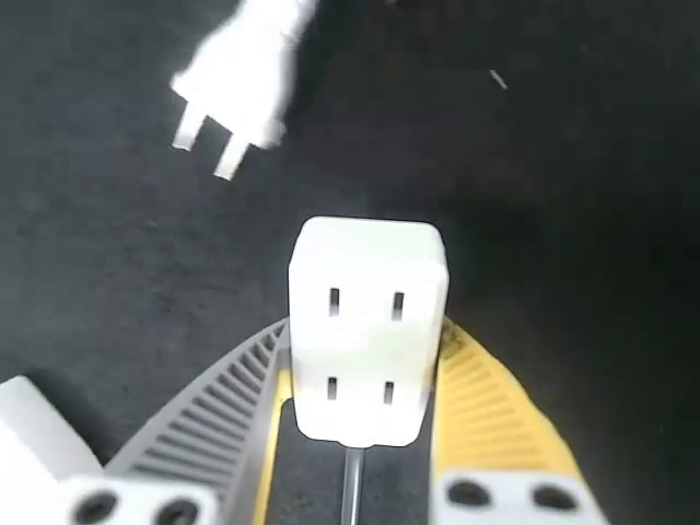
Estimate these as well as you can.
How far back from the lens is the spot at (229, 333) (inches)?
Its depth is about 6.1 in.

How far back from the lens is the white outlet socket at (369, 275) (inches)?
Its depth is about 3.6 in.

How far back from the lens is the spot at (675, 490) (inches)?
Its depth is about 5.4 in.

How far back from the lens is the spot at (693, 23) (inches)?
Its depth is about 4.4 in.

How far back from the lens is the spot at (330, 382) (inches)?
Its depth is about 4.2 in.

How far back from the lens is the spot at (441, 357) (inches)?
Its depth is about 4.1 in.

